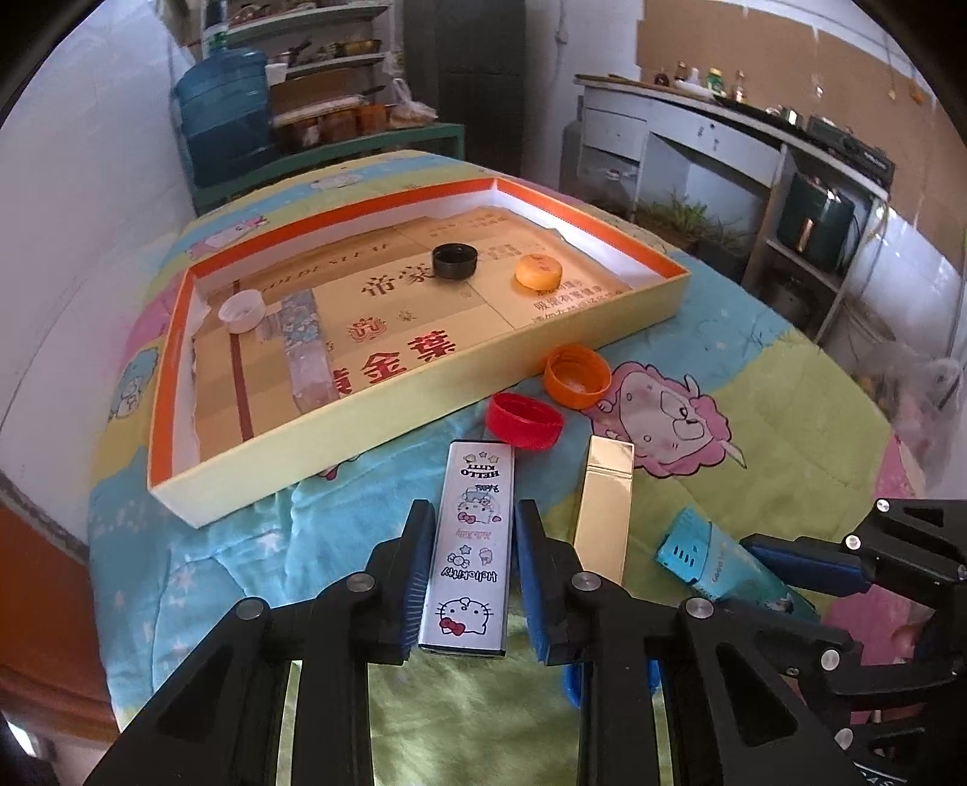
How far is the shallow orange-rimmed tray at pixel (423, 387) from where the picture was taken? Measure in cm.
It's 14.0 cm away.
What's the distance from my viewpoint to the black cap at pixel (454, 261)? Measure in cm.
Its depth is about 23.2 cm.
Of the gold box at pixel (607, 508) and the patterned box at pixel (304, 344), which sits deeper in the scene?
The patterned box is farther.
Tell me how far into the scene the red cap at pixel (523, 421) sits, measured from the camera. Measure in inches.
Maybe 5.3 in.
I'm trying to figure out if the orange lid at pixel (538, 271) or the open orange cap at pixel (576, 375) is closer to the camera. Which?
The open orange cap is in front.
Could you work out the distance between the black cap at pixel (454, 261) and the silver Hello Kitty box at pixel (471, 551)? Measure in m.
Somewhere around 0.188 m.
